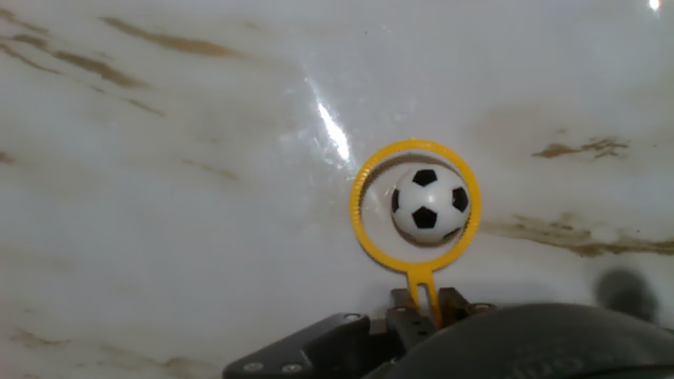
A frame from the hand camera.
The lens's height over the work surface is nine inches.
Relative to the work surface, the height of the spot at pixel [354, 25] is zero inches.
